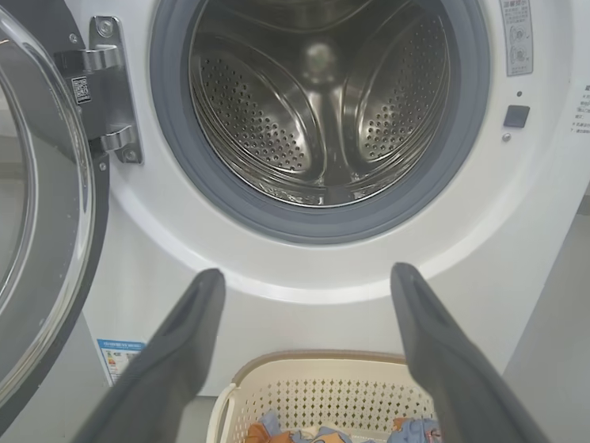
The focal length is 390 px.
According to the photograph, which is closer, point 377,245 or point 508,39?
point 508,39

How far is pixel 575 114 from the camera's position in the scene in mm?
367

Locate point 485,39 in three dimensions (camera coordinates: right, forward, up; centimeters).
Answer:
(17.9, 35.6, 17.1)

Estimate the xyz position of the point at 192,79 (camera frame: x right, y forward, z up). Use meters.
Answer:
(-0.101, 0.398, 0.140)

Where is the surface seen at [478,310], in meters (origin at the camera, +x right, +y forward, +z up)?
(0.239, 0.486, -0.116)

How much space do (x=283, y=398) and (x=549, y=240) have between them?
0.405m

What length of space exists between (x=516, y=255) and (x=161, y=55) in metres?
0.443

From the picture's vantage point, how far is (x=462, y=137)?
40.1cm

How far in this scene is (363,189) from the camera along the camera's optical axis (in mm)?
465

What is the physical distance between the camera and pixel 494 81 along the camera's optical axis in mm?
377

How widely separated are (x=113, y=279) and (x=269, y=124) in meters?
0.269

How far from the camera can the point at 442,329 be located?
0.255 ft

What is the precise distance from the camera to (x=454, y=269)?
45.7 centimetres

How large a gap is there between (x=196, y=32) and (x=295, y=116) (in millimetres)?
129

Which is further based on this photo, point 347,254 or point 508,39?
point 347,254

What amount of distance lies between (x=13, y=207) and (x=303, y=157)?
28.2cm

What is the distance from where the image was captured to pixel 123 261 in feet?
1.557

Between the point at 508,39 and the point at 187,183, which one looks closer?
the point at 508,39

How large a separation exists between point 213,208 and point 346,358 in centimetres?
27.0

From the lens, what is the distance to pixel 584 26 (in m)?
0.332

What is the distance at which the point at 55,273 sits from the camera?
0.276m
